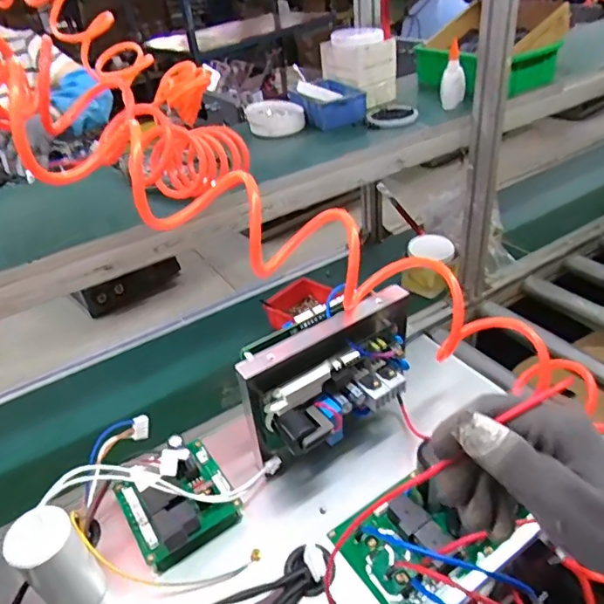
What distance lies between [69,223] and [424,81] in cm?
81.8

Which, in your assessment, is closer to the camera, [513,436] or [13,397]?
[513,436]

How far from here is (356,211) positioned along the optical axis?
1360 mm

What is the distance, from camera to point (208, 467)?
49.5cm

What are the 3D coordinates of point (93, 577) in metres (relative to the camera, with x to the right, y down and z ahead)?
(-0.172, 0.227, 0.426)

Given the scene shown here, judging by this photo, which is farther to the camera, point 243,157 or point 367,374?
point 243,157

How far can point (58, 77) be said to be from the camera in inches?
53.82

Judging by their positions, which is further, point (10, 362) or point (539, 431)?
point (10, 362)

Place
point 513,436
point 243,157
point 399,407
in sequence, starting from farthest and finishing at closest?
point 243,157
point 399,407
point 513,436

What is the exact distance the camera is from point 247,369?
1.410ft

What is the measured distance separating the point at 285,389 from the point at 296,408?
3.3 cm

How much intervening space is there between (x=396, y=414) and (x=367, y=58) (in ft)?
2.34

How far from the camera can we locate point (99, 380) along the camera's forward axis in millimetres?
1098

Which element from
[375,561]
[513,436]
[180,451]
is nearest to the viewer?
[513,436]

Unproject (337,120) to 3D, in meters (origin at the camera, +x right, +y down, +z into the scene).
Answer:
(0.064, -0.331, 0.938)

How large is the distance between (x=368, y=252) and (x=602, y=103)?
1194 millimetres

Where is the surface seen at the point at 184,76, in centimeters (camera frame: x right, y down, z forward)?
(-23.1, -44.4, 101.7)

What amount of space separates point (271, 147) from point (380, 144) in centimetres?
19.7

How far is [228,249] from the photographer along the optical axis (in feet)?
4.02

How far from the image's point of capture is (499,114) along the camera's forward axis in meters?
0.91

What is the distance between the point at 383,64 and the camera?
39.90 inches

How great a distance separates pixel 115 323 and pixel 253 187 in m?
1.00

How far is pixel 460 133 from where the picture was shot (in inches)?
38.35
